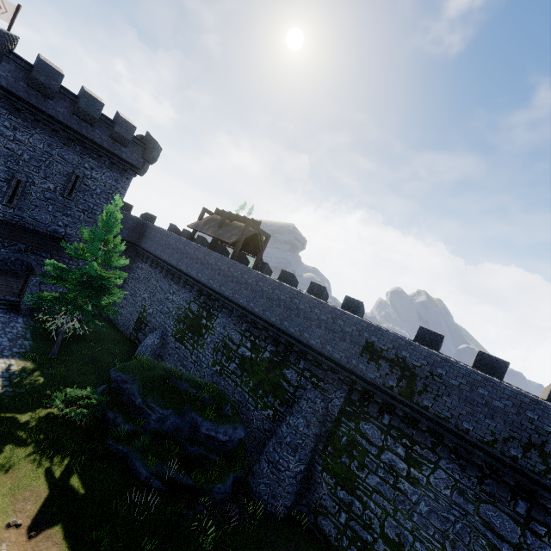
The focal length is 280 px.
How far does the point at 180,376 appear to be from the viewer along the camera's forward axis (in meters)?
15.6

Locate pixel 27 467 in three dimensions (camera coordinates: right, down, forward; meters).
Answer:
(-9.35, 7.25, 10.38)

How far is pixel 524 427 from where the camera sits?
32.9ft

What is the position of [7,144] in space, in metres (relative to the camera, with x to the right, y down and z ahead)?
(-17.52, -8.58, 18.00)

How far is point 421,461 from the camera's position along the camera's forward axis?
11.8 m

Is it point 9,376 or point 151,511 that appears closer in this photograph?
point 151,511

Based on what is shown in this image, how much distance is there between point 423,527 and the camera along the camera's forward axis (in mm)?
11227

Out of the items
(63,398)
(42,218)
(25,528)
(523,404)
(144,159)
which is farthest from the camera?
(144,159)

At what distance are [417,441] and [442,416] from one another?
5.22 feet

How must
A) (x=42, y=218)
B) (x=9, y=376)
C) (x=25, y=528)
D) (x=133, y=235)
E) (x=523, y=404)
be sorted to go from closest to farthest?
1. (x=25, y=528)
2. (x=523, y=404)
3. (x=9, y=376)
4. (x=42, y=218)
5. (x=133, y=235)

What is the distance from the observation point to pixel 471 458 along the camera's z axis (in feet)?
35.5

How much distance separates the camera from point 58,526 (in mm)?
9086

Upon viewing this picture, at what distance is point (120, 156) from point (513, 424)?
29.0 meters

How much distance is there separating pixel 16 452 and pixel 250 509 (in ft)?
32.7

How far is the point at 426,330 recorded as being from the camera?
16172mm

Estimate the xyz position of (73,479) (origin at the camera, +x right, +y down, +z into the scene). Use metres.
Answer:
(-7.84, 7.94, 10.70)

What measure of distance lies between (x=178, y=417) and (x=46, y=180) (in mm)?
19368

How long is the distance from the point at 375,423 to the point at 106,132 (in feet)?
87.6

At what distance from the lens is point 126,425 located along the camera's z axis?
13.1 m

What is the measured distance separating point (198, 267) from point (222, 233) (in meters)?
3.35

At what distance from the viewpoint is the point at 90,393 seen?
45.1 ft

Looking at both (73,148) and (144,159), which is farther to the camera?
(144,159)
